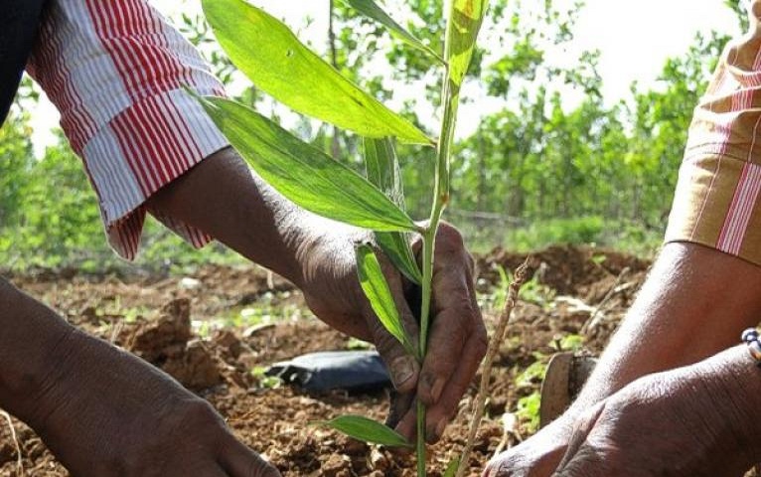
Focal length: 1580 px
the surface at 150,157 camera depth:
96.2cm
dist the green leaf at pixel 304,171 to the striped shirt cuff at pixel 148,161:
24.0cm
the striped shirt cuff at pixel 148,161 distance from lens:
96.3cm
